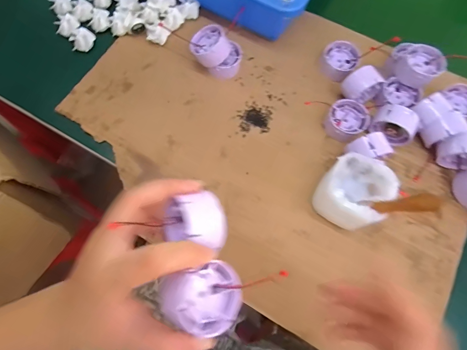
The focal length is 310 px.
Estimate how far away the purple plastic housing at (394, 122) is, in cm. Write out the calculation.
Endpoints: (376, 111), (415, 135)
Physical size ≈ 5.5 cm
Apparent size = √((415 - 376)² + (135 - 111)²) = 46 px
Depth = focal length × physical size / apparent size = 310 × 5.5 / 46 = 37.1 cm
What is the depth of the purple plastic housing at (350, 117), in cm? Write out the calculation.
Endpoints: (323, 121), (370, 120)
Physical size ≈ 5.8 cm
Apparent size = √((370 - 323)² + (121 - 120)²) = 47 px
Depth = focal length × physical size / apparent size = 310 × 5.8 / 47 = 38.3 cm
